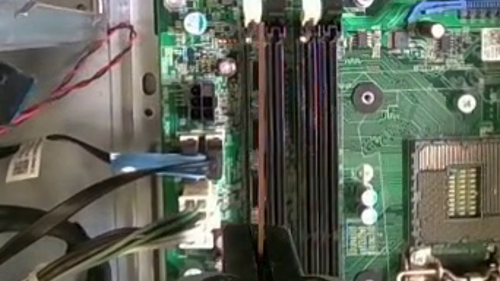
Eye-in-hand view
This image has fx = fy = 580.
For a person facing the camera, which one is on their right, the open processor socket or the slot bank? The slot bank
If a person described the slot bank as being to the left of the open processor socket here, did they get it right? Yes
